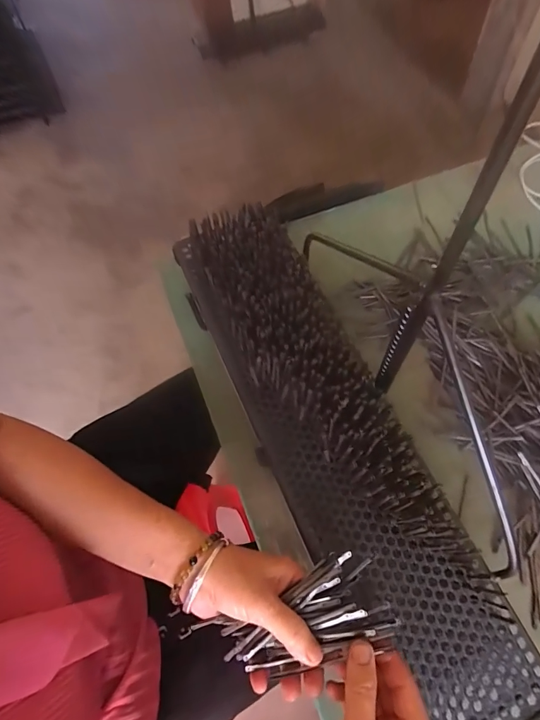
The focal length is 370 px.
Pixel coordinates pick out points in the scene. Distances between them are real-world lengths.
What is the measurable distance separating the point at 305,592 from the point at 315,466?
0.119m

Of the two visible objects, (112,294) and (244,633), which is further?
(112,294)

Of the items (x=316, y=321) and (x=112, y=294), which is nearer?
(x=316, y=321)

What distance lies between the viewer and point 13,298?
148.4cm

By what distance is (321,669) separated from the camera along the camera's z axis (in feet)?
0.798

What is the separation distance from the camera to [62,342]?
52.82 inches

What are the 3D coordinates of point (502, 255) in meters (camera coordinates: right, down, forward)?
(0.362, -0.159, 0.561)

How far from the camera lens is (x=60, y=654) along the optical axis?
23.2cm

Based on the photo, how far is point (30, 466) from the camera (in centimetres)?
30.9

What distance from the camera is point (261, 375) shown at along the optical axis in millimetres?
397

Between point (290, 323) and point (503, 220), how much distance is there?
18.02 inches

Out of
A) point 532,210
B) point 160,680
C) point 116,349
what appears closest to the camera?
point 160,680

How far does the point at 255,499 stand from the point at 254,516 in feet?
0.062

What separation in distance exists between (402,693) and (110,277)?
1.509 metres

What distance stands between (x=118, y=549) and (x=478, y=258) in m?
0.605

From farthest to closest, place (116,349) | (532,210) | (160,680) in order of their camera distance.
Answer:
(116,349) > (532,210) > (160,680)

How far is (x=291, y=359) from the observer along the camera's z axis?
376 millimetres

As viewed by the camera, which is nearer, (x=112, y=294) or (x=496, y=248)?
(x=496, y=248)

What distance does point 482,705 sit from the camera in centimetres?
24.8

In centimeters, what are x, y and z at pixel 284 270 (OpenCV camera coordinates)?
(2.1, -9.8, 43.9)

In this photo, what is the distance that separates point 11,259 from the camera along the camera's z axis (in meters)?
1.654

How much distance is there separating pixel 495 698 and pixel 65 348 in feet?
4.614

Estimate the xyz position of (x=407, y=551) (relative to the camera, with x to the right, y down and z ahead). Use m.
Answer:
(0.128, 0.177, 0.310)
